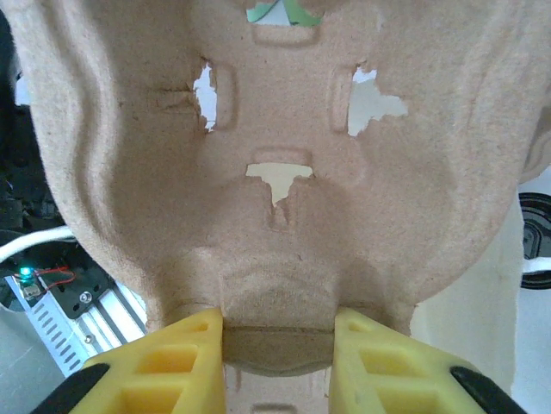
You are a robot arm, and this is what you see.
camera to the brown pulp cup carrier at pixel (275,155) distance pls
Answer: Approximately 11.3 centimetres.
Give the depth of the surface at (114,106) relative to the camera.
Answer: The camera is 7.4 centimetres from the surface at (114,106).
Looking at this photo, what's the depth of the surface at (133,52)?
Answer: 7.6 centimetres.
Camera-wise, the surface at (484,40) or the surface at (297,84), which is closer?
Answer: Going with the surface at (484,40).
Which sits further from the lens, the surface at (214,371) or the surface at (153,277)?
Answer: My answer is the surface at (153,277).
